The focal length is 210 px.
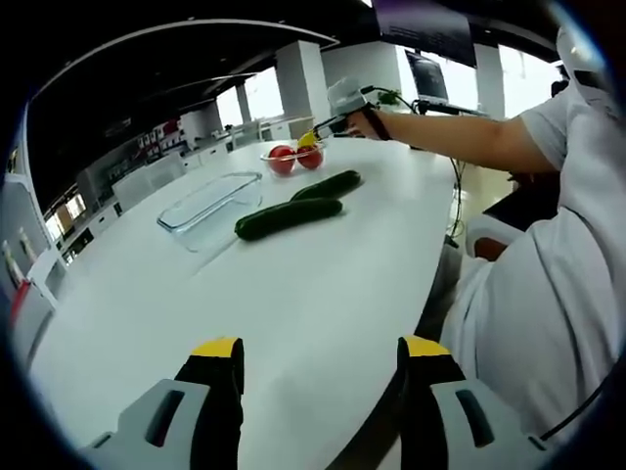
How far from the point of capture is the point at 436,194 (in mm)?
318

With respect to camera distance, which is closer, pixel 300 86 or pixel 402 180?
pixel 402 180

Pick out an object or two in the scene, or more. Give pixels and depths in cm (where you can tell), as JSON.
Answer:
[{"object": "white table", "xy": [293, 294], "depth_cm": 19.9}, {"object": "glass box", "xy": [209, 204]}]

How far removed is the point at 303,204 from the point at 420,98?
776 millimetres

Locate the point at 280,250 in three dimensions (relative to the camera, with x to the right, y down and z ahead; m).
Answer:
(-0.050, 0.015, 0.258)

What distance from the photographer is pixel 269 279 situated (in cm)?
22.0

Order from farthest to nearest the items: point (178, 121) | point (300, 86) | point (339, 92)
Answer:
point (178, 121)
point (300, 86)
point (339, 92)

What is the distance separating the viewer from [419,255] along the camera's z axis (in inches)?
8.37

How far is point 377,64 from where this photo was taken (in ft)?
10.454

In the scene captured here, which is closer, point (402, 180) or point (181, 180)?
point (402, 180)

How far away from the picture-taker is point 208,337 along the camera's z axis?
164 millimetres

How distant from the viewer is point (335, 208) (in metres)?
0.299

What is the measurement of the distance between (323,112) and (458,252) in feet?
14.774

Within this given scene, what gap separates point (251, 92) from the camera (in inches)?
189.91

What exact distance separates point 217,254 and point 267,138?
2.964 m

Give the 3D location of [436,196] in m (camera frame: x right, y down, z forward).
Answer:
(0.204, -0.072, 0.313)

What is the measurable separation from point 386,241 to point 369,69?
16.337 ft

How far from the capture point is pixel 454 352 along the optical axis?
0.527 feet
